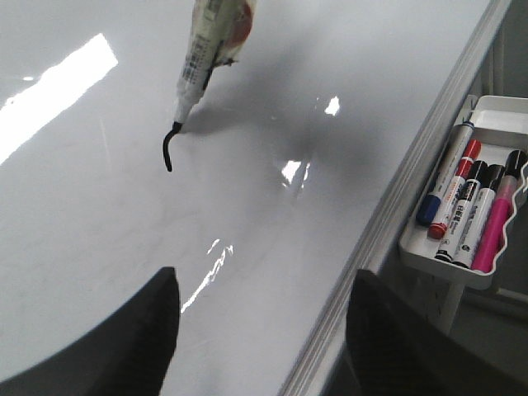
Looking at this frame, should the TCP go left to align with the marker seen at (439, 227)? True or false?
false
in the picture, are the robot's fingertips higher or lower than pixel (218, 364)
In the picture, the robot's fingertips appear higher than pixel (218, 364).
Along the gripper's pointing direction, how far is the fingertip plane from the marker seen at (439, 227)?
27.3 centimeters more.
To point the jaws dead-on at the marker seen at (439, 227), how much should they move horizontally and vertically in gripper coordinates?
The gripper should go 18.2 centimeters right and 11.7 centimeters down.
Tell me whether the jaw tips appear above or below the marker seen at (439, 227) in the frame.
The jaw tips appear below the marker seen at (439, 227) in the frame.
